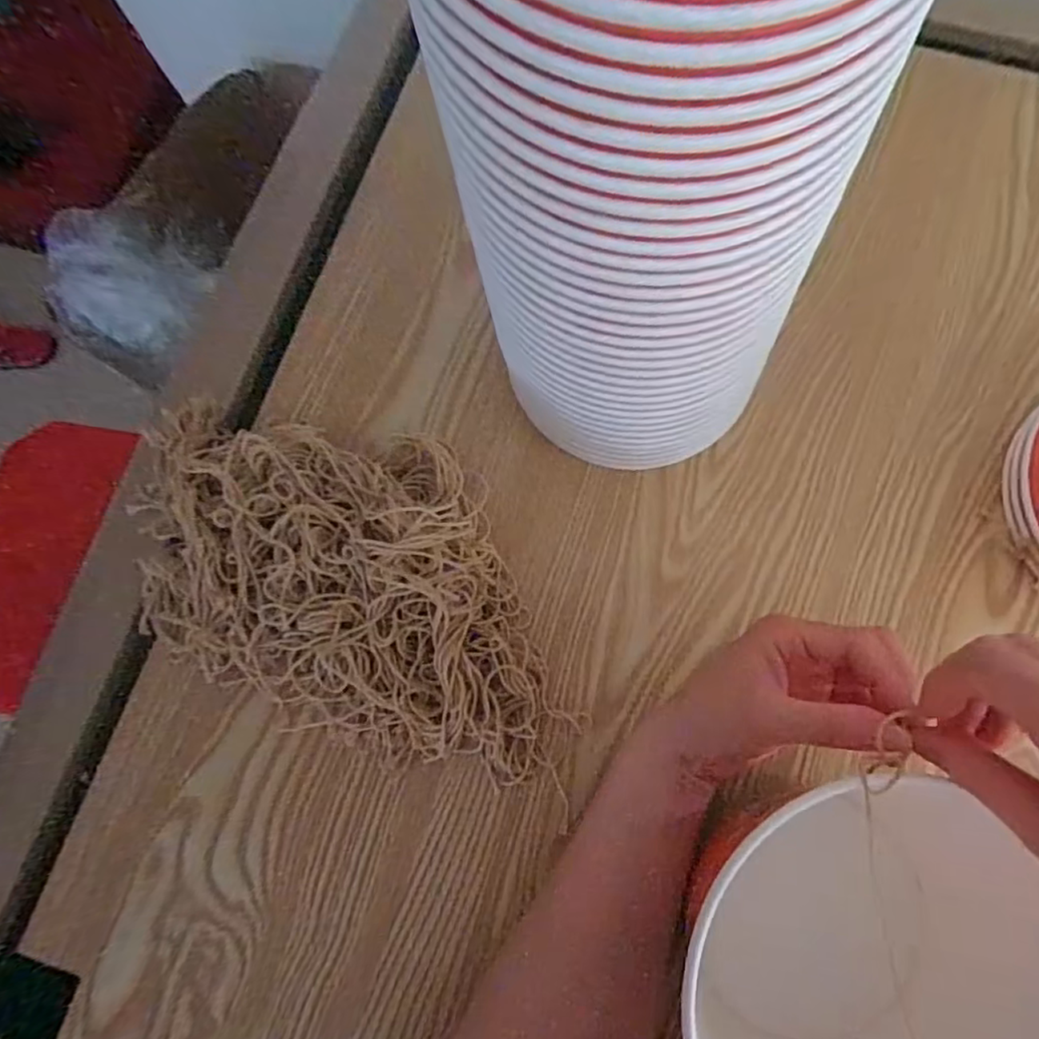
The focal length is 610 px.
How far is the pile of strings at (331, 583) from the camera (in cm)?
34.7
